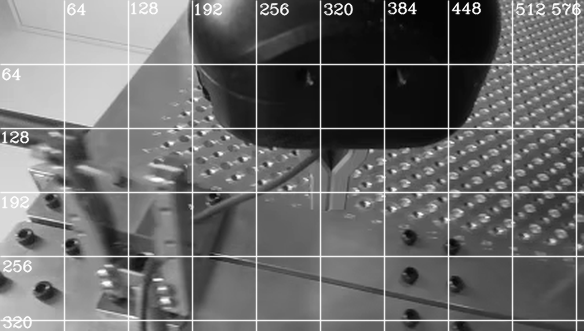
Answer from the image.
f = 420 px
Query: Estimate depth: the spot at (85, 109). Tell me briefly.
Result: I'd estimate 135.2 centimetres.
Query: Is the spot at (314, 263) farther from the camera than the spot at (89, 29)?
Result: nope
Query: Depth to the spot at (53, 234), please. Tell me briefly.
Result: Roughly 26.6 centimetres from the viewpoint.
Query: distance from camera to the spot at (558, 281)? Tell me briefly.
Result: It's about 29.0 centimetres away.
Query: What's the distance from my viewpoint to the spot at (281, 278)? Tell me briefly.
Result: Estimated at 26.5 centimetres.
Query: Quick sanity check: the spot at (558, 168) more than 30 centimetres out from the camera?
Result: yep
